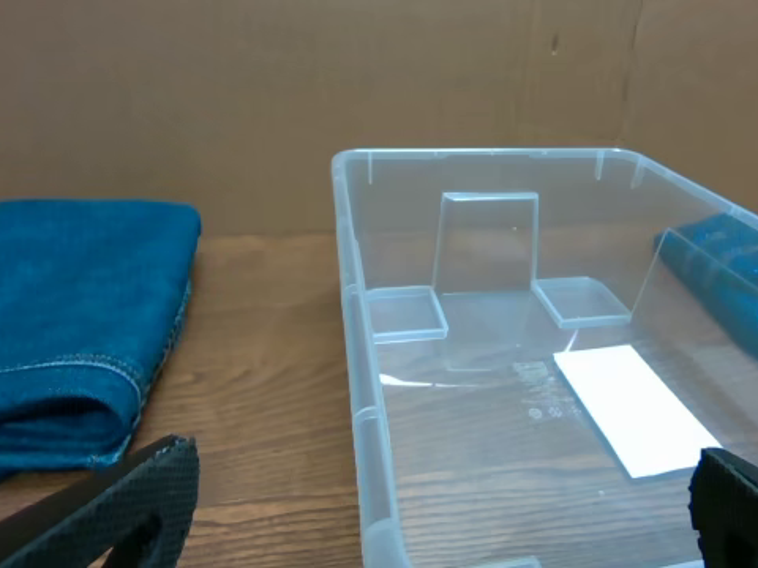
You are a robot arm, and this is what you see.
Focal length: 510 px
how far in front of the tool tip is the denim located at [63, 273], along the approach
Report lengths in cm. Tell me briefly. 27.6 cm ahead.
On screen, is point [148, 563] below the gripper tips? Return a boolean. True.
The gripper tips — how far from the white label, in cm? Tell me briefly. My estimate: 29.3 cm.
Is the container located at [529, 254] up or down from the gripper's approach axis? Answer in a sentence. Move down.
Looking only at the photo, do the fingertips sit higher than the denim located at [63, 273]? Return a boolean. False.
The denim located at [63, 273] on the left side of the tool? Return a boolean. True
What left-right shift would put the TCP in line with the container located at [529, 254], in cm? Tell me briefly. Should be 8.2 cm to the right.
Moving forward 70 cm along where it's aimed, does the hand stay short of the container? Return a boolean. False
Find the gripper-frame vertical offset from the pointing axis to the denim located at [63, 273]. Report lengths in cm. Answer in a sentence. You'd move 8.8 cm down.
